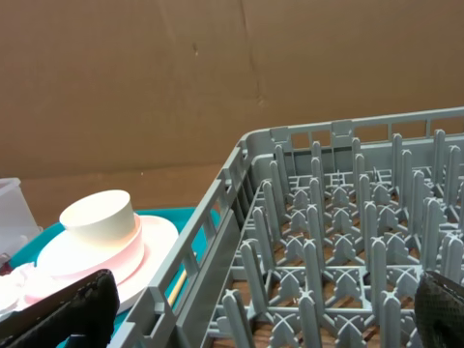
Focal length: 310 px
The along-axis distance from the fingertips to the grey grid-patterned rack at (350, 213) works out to 285 millimeters.
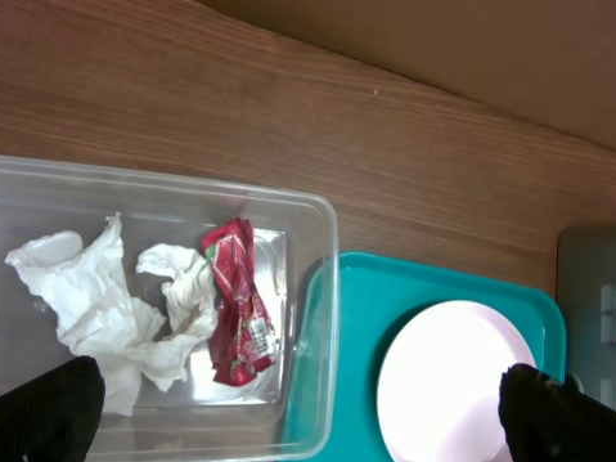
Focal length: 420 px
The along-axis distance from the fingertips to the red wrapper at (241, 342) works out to 197 millimeters.
